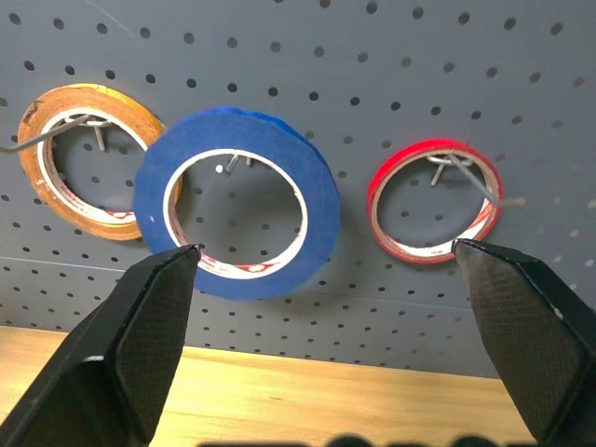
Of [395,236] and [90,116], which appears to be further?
[395,236]

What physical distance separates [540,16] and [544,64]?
24mm

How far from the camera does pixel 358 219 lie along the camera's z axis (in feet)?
0.803

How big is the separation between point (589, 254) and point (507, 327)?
0.760ft

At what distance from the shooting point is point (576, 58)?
186mm

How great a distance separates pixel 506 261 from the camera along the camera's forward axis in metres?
0.082

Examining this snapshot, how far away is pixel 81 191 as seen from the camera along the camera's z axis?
0.245m

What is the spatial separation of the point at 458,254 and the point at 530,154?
150 millimetres

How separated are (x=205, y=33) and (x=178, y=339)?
0.164 m

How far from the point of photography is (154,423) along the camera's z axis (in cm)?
7.2

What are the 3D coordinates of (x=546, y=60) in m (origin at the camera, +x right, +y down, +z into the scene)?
(0.132, -0.086, 0.187)

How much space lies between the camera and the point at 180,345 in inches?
3.44

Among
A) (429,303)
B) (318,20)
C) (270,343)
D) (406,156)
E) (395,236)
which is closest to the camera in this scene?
(318,20)

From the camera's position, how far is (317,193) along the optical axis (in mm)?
180

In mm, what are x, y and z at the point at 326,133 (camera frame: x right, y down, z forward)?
(20, -53, 214)

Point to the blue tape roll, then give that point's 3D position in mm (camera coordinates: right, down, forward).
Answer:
(237, 213), at (-37, -7, 247)

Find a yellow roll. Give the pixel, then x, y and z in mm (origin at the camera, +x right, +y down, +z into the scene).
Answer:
[78, 162], at (-138, -40, 233)

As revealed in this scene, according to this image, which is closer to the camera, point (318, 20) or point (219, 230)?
point (318, 20)

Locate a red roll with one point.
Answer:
(433,200)

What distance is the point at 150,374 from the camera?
71 mm
